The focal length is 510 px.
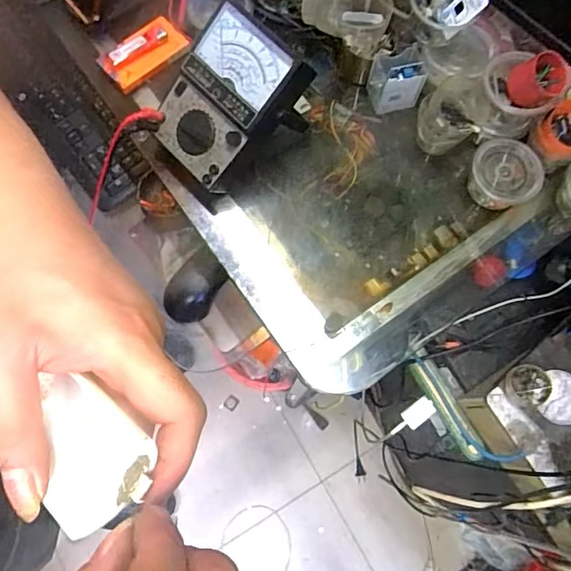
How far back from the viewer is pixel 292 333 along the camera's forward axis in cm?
54.6

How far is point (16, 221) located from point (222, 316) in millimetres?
455

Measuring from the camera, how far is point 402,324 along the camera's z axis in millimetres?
696

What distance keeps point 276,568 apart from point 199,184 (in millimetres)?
1055

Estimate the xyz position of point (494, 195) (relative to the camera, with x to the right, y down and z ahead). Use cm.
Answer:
(23.7, -10.1, 57.3)

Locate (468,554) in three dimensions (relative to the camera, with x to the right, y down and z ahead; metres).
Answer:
(0.469, 0.689, 1.298)

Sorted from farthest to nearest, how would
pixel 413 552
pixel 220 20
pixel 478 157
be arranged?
pixel 413 552 → pixel 478 157 → pixel 220 20

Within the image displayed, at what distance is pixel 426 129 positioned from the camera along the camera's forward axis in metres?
0.582

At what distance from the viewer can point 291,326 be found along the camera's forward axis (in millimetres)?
548

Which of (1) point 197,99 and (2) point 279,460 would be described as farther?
(2) point 279,460

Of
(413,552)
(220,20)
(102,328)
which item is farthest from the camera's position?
(413,552)

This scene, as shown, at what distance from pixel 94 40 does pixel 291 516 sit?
111.4cm

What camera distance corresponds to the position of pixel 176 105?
55.6 cm

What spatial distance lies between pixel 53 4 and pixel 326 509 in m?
1.190

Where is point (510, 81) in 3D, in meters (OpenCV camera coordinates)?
(0.248, -0.225, 0.558)

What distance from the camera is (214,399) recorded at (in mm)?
1312

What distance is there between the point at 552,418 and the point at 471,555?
91.7 centimetres

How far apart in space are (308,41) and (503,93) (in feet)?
0.832

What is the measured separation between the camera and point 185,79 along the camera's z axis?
0.544m

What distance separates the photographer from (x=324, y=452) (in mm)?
1309

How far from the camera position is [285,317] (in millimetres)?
552

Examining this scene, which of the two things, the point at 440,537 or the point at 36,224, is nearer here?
the point at 36,224
